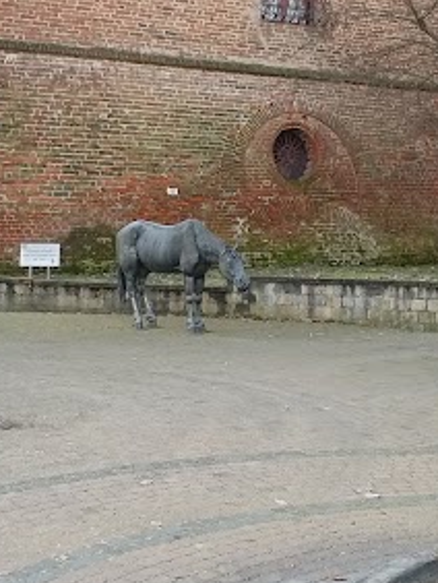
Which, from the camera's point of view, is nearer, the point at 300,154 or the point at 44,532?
the point at 44,532

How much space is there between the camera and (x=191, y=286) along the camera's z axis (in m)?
13.4

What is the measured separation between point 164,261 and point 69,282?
211 centimetres

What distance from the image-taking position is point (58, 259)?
50.3 ft

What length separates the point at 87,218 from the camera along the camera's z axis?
16.1 metres

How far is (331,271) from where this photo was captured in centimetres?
1729

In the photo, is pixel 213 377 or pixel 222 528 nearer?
pixel 222 528

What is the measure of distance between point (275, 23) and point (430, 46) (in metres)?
2.73

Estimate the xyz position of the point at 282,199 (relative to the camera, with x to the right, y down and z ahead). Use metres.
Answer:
(1.05, -1.53, 17.85)

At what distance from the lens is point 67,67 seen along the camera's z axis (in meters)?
15.9

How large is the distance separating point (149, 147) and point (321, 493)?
37.1 feet

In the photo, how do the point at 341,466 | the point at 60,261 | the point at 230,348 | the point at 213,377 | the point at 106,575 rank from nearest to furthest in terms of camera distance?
the point at 106,575, the point at 341,466, the point at 213,377, the point at 230,348, the point at 60,261

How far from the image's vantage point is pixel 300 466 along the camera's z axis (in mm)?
6507

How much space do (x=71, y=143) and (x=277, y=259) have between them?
3986 millimetres

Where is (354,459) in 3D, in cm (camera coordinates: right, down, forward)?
(82, 101, 670)

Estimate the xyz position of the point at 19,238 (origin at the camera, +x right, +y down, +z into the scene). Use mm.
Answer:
(-2895, -767, 15602)

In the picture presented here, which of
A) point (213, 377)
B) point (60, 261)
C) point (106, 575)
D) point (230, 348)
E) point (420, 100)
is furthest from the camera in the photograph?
point (420, 100)

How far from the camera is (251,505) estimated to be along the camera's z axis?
5.61m

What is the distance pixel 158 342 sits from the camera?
12190 millimetres

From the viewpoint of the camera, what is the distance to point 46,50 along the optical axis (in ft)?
51.3

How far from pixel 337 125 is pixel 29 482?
1340 cm

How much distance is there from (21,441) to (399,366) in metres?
4.79

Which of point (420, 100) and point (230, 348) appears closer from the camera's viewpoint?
point (230, 348)
